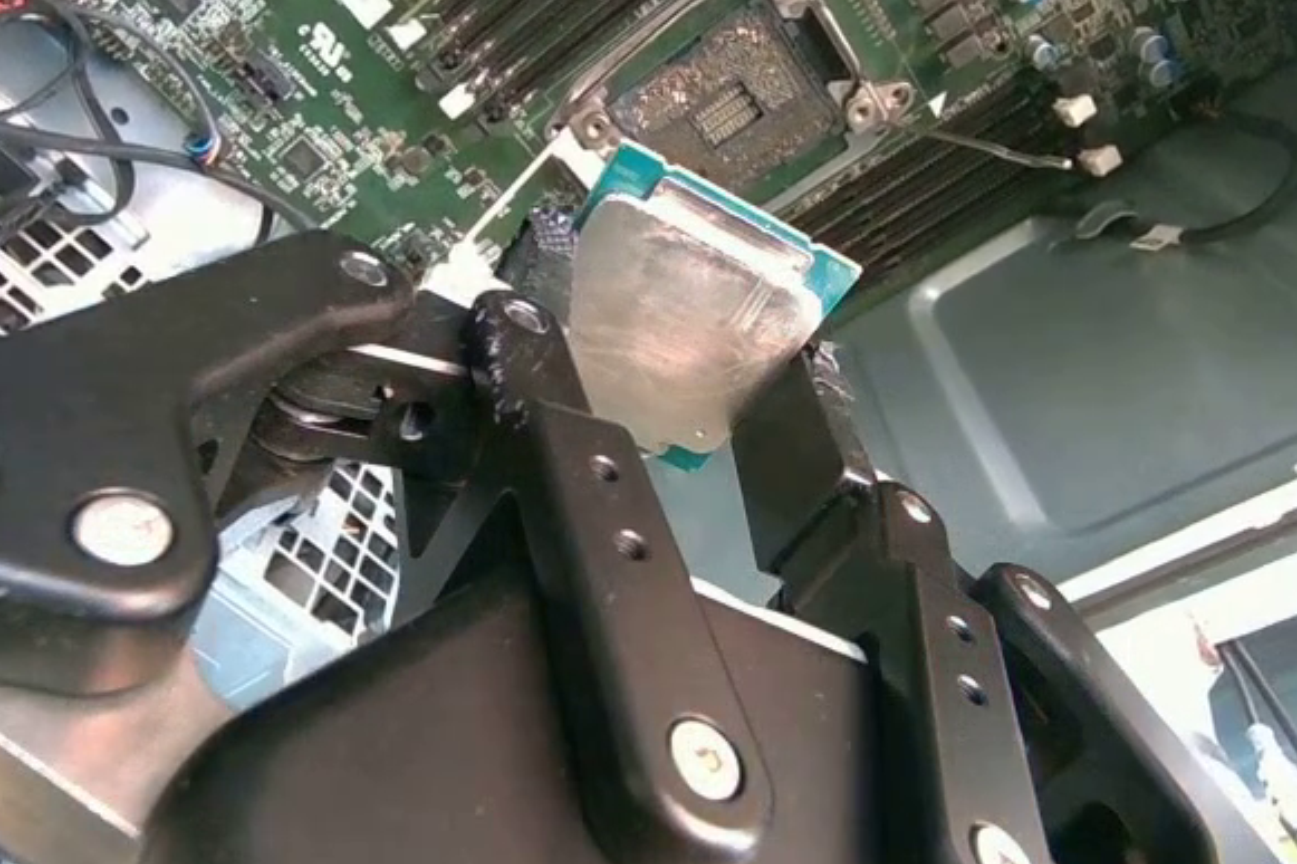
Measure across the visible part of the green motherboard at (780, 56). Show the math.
Physical size ~ 34.5 cm
Endpoints: (181, 56), (1293, 56)
Size in pixels = 1293 - 181 = 1112 px
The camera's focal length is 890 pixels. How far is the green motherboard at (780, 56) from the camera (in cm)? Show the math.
Distance = focal length * physical size / size in pixels = 890 * 34.5 / 1112 = 27.6 cm
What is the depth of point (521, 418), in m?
0.09
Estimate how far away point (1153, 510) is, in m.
0.20
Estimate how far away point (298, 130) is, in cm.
29.0
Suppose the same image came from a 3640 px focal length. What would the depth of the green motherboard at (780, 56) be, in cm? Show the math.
Distance = focal length * physical size / size in pixels = 3640 * 34.5 / 1112 = 112.9 cm
